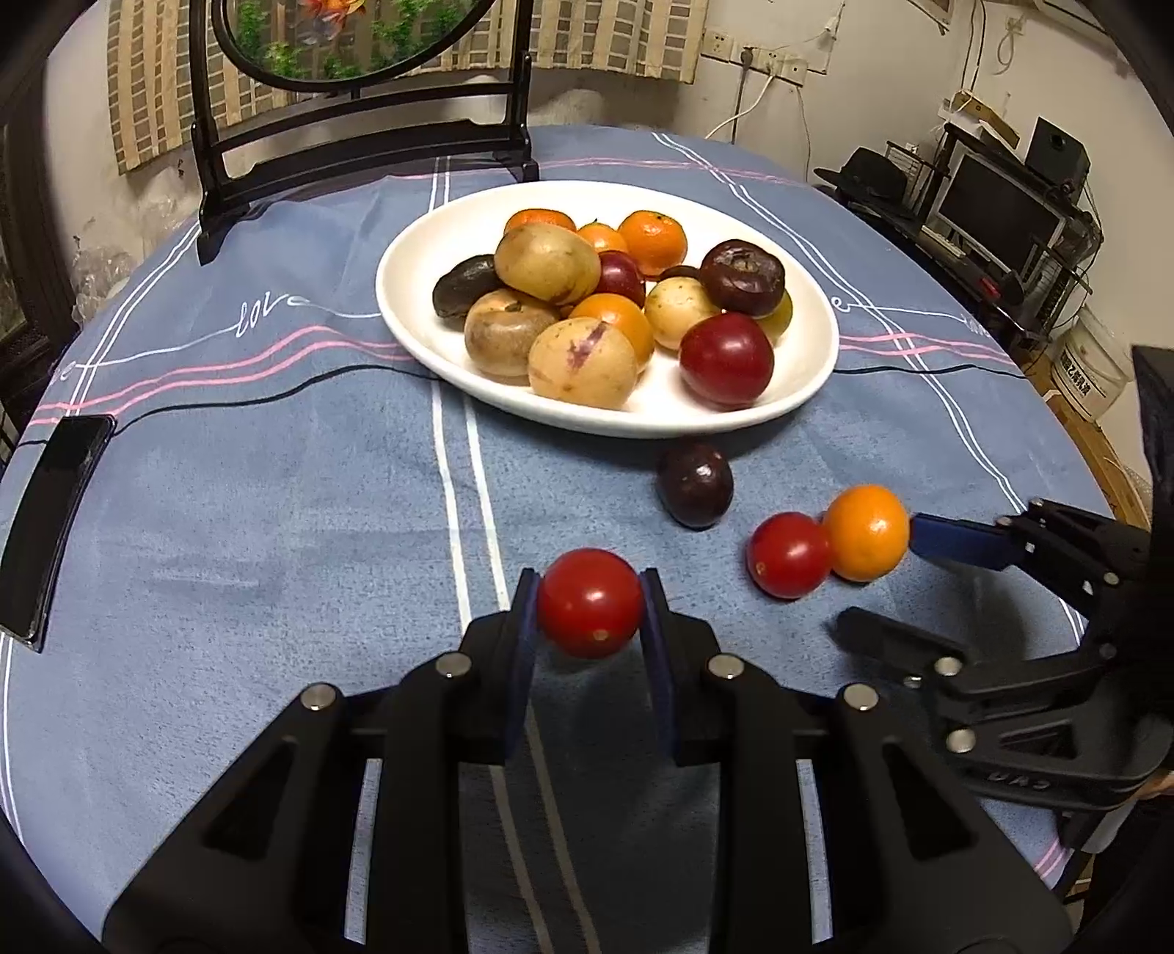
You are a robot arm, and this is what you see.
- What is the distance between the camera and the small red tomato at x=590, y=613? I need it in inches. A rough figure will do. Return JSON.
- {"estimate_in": 4}
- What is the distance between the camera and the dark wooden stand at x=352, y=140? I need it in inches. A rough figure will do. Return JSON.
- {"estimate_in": 13}
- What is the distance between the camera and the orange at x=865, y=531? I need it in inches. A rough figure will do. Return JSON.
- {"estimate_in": 5}
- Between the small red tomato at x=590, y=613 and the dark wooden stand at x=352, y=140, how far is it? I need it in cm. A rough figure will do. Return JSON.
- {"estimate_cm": 50}
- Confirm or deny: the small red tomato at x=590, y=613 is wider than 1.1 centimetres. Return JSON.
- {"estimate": true}
